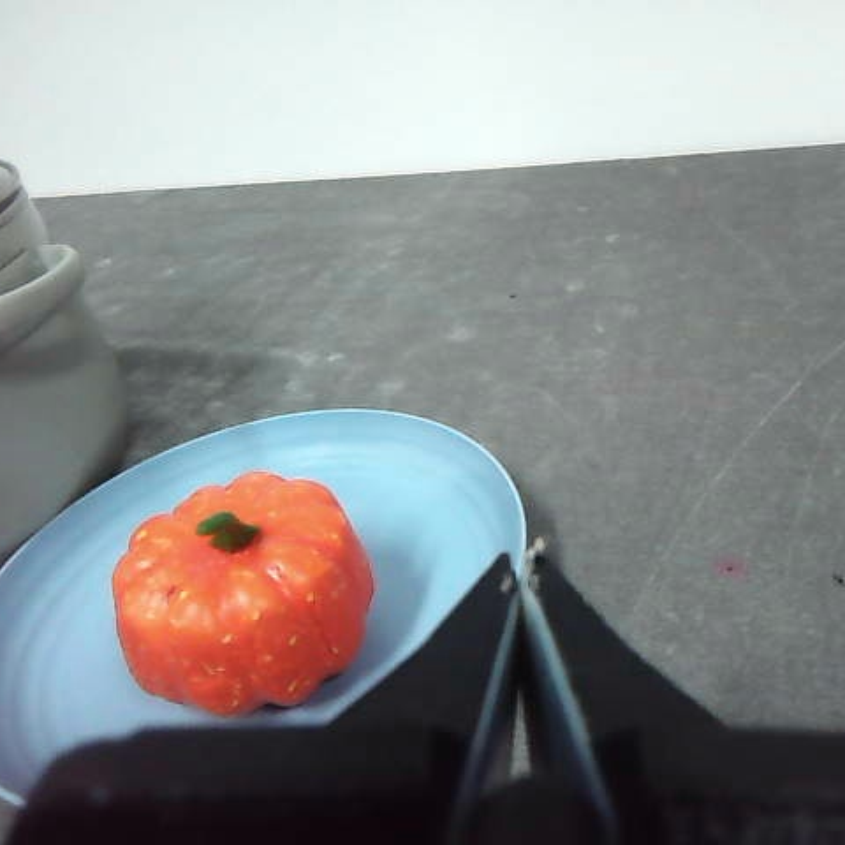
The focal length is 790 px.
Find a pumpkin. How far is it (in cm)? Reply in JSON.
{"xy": [243, 590], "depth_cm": 23.5}
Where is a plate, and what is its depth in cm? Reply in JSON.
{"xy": [419, 476], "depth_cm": 34.7}
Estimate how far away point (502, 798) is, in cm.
9.9
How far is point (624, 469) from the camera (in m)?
0.35
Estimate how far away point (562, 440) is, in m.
0.37
